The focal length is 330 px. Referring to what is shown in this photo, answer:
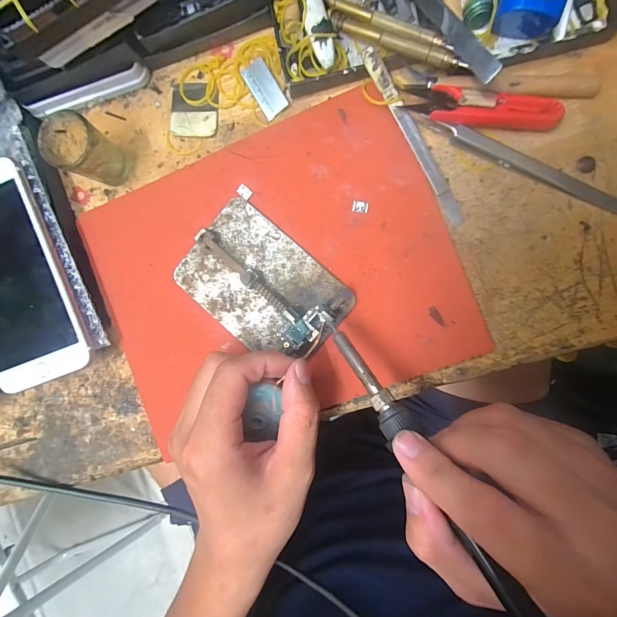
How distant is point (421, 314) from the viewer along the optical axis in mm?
230

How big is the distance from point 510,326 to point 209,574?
0.249 metres

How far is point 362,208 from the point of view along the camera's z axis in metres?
0.230

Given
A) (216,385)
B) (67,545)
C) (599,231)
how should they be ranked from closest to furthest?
(216,385) → (599,231) → (67,545)

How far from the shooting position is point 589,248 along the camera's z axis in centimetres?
22.0

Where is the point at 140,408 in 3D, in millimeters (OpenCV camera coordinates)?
(-133, 79, 260)

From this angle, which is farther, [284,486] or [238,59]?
[238,59]

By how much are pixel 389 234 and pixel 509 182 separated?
8.7cm

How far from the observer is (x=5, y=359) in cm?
23.8

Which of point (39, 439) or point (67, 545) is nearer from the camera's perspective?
point (39, 439)

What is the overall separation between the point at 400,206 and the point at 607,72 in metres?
0.156

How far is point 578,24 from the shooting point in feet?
0.696

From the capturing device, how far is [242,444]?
180 mm

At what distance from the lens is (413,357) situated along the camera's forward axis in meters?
0.232

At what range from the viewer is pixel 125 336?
25.5 cm

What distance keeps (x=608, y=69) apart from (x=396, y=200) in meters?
0.158

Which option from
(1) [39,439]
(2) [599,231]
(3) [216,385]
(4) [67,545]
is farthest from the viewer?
(4) [67,545]

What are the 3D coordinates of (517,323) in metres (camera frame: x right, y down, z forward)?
(0.144, 0.011, 0.227)

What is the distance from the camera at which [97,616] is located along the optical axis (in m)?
1.084

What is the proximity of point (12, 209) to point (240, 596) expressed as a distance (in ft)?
0.945

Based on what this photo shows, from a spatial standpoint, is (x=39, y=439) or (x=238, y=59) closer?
(x=238, y=59)

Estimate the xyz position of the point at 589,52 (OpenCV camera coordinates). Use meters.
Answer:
(0.182, -0.166, 0.213)

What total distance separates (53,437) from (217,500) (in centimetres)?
18.9
